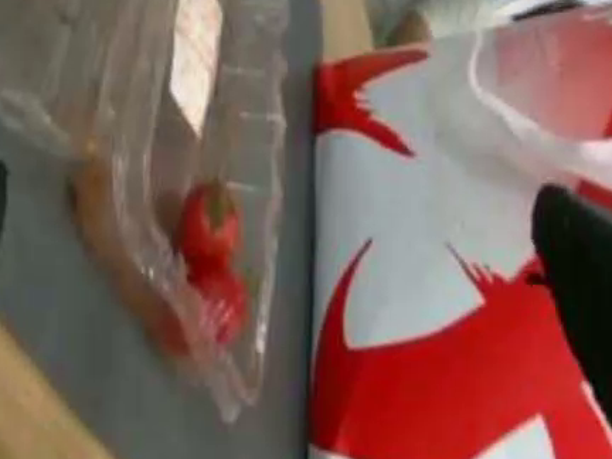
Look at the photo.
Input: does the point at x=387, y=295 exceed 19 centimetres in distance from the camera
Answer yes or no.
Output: yes
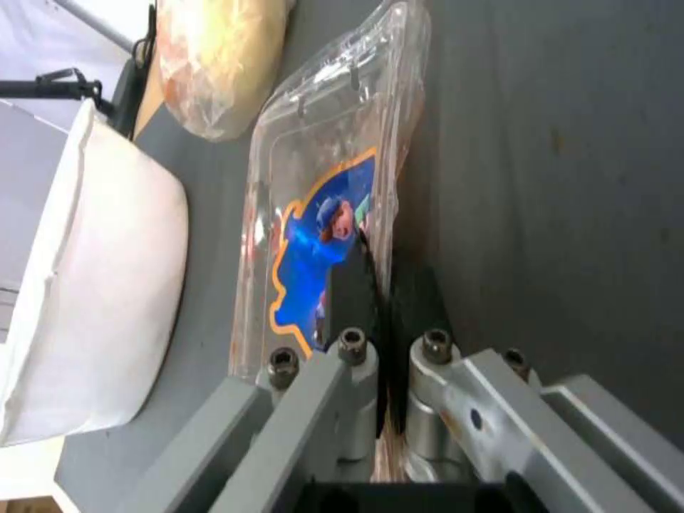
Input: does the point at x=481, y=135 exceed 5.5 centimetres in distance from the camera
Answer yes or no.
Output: yes
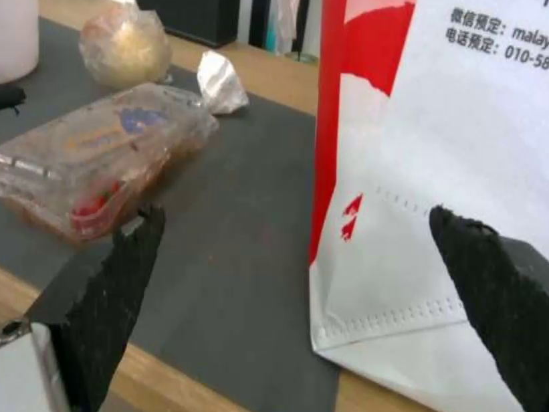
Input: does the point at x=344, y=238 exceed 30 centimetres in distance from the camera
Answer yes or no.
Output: no
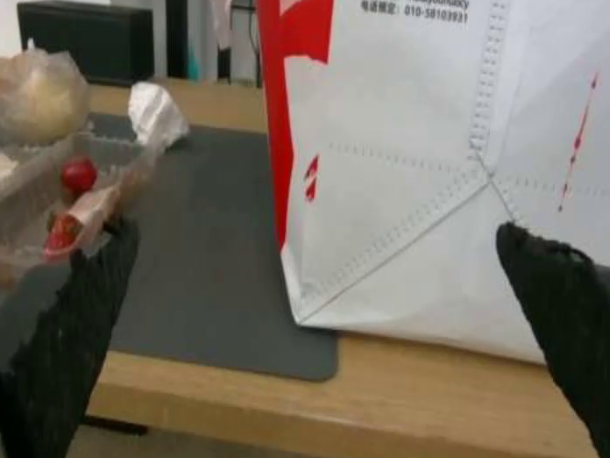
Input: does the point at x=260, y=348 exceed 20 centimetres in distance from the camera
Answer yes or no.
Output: yes
